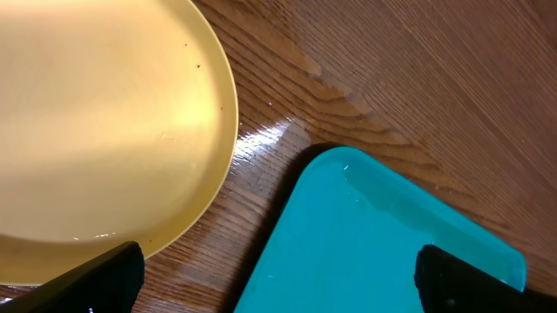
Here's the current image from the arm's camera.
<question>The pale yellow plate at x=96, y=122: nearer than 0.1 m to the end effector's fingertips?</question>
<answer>No</answer>
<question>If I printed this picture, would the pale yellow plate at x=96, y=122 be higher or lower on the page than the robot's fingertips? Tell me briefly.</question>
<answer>In the picture, the pale yellow plate at x=96, y=122 appears higher than the robot's fingertips.</answer>
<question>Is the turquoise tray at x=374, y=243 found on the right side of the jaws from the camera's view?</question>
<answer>Yes</answer>
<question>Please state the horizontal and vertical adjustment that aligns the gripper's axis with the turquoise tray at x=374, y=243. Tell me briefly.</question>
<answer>You'd move 0.097 m right and 0.134 m down.</answer>
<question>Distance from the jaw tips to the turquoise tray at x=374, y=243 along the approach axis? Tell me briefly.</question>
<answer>Looks like 0.149 m.</answer>
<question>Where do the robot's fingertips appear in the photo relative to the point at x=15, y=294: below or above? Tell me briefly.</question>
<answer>The robot's fingertips appear above the point at x=15, y=294 in the photo.</answer>
